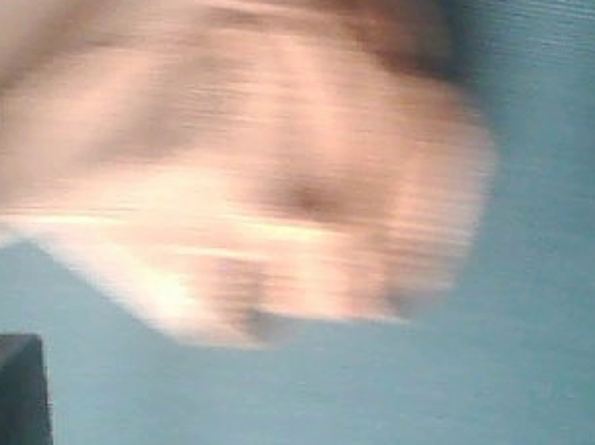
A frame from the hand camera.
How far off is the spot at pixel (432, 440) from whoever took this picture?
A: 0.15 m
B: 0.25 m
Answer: B
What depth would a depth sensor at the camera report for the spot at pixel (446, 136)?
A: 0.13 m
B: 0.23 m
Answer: B
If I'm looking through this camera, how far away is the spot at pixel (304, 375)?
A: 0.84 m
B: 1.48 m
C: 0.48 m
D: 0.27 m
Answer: D
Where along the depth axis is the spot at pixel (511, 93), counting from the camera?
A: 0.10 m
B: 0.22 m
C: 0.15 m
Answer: B
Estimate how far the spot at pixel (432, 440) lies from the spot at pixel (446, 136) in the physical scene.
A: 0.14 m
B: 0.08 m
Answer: B
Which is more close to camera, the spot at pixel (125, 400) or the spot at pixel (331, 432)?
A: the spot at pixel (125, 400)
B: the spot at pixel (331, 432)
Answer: B
